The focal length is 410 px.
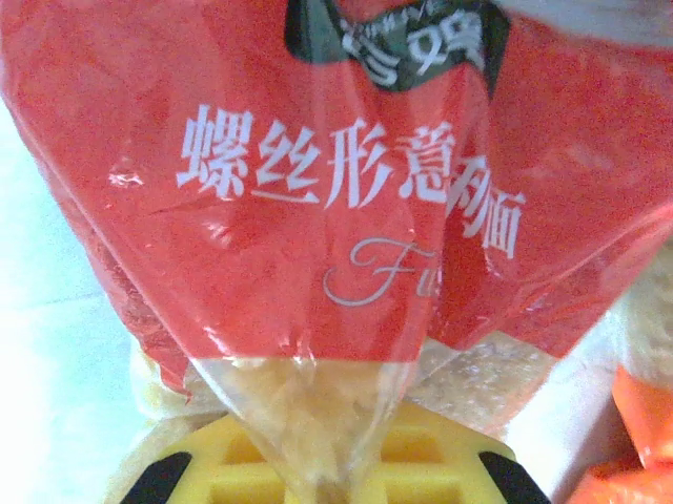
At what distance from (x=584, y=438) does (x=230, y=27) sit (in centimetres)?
18.4

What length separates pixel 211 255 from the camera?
0.073 meters

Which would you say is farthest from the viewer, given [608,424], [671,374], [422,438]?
[608,424]

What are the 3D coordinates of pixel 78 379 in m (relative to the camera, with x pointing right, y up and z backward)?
(-0.087, -0.043, -0.140)

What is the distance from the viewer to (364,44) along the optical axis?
0.255 feet

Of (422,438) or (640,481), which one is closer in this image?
(422,438)

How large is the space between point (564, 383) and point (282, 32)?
15.5 centimetres

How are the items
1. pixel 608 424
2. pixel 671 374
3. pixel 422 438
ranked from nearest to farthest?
pixel 422 438 → pixel 671 374 → pixel 608 424

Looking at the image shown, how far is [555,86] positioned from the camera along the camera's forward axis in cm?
8.5

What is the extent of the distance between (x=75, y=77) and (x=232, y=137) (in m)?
0.031

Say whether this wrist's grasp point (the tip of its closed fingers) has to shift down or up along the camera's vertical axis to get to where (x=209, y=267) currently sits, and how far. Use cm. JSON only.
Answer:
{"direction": "up", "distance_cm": 3.3}

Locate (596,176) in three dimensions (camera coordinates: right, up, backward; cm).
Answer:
(5.7, 1.6, -8.7)

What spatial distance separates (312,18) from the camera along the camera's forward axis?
77 millimetres

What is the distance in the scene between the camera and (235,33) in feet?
0.245

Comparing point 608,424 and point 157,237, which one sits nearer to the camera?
point 157,237

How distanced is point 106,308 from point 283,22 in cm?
10.9

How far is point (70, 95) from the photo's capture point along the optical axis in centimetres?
7.4

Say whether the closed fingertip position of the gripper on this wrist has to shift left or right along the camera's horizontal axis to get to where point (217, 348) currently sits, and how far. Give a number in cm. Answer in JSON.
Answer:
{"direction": "left", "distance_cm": 2.0}

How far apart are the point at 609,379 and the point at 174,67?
7.04 inches

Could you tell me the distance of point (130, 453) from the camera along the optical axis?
14.6cm

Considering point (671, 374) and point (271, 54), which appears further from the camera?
point (671, 374)

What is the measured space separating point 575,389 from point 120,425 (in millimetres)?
168

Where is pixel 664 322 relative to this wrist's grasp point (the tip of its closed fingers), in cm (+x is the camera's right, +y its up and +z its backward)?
(10.2, 1.4, -3.3)

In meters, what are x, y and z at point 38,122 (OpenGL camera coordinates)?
(-0.052, 0.023, -0.073)

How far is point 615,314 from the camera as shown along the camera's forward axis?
0.150 m

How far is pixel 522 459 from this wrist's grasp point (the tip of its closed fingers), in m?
0.109

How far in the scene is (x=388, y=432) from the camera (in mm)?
69
